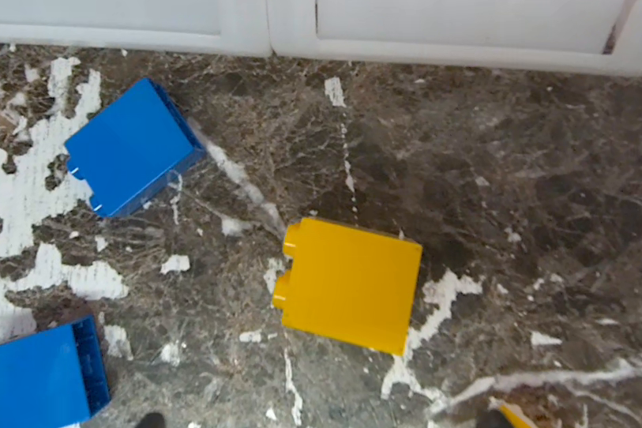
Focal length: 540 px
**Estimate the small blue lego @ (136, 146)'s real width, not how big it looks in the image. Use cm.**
About 4.1 centimetres

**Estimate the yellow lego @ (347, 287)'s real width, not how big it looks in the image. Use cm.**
About 3.9 centimetres

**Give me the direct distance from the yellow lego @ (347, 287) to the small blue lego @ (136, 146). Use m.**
About 0.089 metres

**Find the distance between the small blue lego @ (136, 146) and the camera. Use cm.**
About 19.2 centimetres

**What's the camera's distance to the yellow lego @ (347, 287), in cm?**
About 16.4 centimetres

